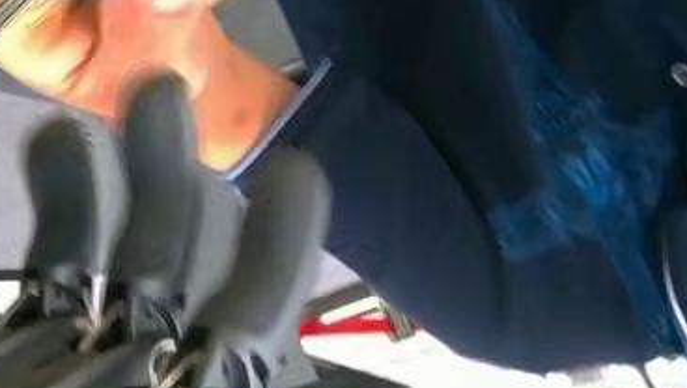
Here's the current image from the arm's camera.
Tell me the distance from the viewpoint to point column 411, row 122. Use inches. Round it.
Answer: 22
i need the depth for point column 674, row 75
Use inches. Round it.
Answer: 24
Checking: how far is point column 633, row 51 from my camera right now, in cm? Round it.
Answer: 61
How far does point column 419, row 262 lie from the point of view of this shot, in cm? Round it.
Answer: 54
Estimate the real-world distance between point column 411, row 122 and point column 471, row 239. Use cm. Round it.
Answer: 9
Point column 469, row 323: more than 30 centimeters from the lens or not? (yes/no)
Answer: Yes
